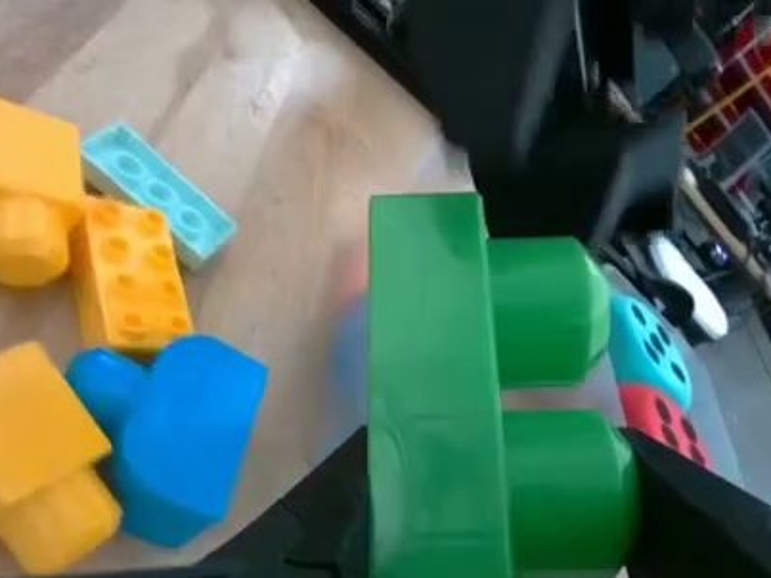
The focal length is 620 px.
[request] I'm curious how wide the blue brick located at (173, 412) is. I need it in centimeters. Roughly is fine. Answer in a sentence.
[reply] A grasp on the blue brick located at (173, 412) requires a jaw opening of about 5 cm.
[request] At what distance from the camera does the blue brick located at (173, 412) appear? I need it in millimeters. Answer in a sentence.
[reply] In camera coordinates, the blue brick located at (173, 412) has a depth of 190 mm.
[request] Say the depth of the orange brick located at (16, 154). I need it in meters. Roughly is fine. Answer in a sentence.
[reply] In this image, the depth of the orange brick located at (16, 154) is roughly 0.19 m.
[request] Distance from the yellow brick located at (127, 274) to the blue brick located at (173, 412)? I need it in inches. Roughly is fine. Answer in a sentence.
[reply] The direct distance between the blue brick located at (173, 412) and the yellow brick located at (127, 274) works out to 2 in.
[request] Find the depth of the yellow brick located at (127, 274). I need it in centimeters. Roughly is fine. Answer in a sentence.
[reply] The range from the camera to the yellow brick located at (127, 274) is 21 cm.
